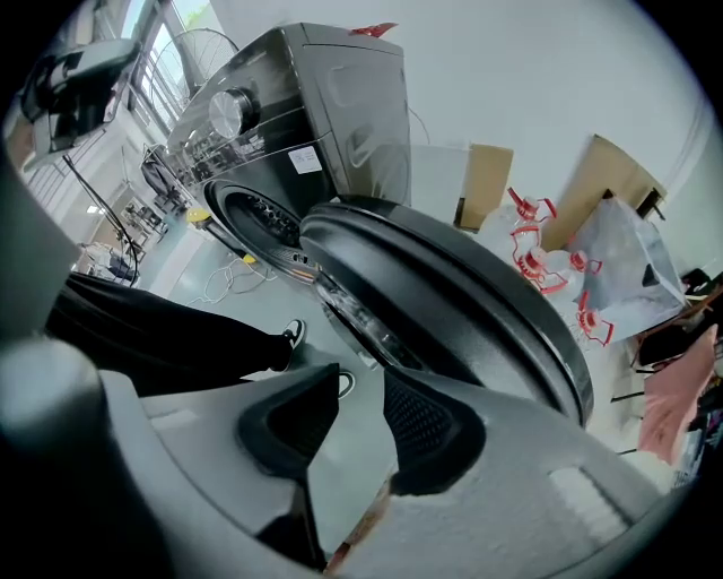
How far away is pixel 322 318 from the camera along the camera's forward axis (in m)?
0.824

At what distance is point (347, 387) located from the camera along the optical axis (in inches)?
26.14

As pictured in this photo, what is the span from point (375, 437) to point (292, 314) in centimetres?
69.7

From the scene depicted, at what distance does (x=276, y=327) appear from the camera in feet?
2.783

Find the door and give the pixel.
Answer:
(452, 305)

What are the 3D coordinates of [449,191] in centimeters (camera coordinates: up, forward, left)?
(40.5, 67.3, -39.2)

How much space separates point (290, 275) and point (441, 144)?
78.0 centimetres

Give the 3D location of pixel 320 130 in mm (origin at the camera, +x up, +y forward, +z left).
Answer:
(173, 155, 48)

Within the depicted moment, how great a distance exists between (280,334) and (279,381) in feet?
2.873

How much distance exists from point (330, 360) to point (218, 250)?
142.0 cm

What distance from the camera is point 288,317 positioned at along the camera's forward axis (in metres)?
0.860

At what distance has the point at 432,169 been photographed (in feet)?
1.993

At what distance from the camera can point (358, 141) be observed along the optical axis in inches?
9.02

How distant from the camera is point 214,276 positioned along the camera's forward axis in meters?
1.133

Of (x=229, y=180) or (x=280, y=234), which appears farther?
(x=280, y=234)

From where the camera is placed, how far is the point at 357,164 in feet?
0.808

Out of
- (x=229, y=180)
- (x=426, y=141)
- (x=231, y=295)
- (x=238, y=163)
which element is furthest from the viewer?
(x=231, y=295)

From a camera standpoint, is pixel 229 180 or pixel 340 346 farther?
pixel 340 346
